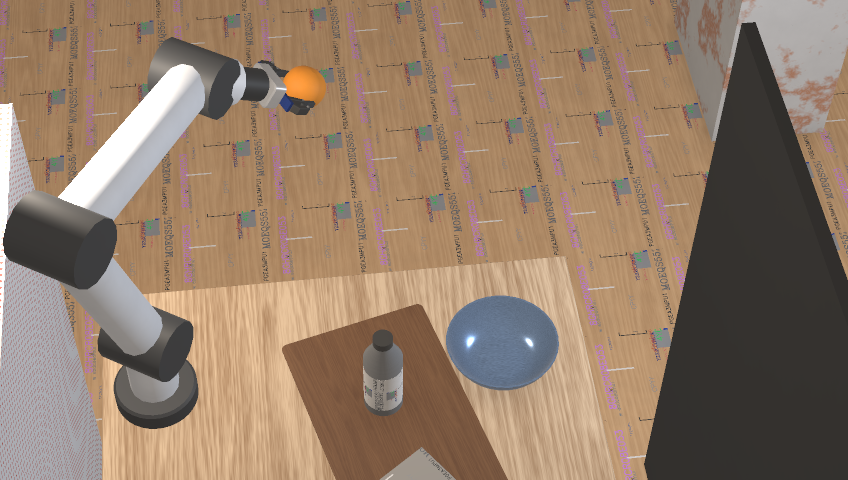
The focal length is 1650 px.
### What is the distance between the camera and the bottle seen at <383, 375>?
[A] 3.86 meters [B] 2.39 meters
[B]

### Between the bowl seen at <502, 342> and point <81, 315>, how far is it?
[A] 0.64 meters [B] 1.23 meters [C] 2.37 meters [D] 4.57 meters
[B]

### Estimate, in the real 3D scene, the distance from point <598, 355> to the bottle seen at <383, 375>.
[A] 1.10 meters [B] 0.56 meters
[A]

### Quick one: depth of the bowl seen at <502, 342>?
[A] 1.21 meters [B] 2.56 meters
[B]

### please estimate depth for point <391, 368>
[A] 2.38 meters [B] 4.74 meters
[A]

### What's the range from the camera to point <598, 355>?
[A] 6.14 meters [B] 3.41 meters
[B]

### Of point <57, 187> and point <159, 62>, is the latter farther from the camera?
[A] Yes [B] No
[B]

